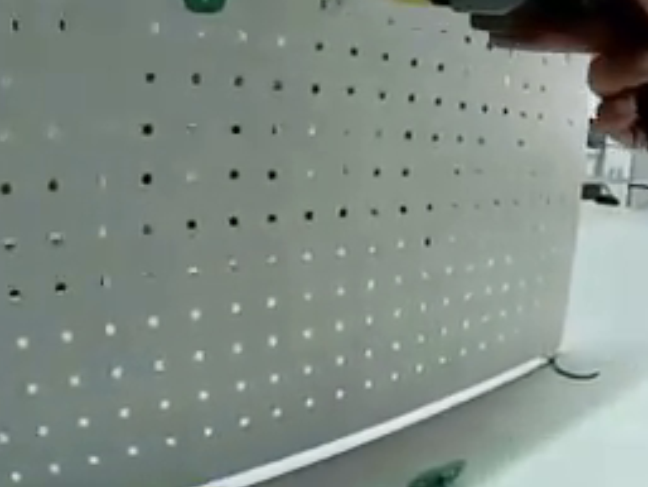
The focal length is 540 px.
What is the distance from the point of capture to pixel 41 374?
0.257 m

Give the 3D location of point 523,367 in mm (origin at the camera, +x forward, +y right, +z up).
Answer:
(504, 198, -127)

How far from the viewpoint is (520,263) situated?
464 mm

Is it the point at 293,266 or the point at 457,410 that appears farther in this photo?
the point at 457,410

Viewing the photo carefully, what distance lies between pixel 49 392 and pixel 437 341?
296mm

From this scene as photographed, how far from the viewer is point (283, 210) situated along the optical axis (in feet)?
1.055

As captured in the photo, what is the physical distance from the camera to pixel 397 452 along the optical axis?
380mm

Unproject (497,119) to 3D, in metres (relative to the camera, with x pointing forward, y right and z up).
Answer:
(0.410, 0.139, 0.102)

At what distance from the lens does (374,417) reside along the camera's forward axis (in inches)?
15.66

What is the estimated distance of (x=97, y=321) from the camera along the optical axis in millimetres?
271

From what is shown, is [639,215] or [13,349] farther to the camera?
[639,215]

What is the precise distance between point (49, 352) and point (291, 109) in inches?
7.64

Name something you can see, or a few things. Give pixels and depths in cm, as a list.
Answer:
- white perforated mounting plate (147,210): 27.6 cm

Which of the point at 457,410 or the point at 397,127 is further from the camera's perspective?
the point at 457,410

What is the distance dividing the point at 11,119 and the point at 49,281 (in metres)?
0.082

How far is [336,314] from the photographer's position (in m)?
0.359

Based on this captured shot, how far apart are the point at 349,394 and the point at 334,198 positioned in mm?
145

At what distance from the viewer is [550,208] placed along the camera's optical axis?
476mm
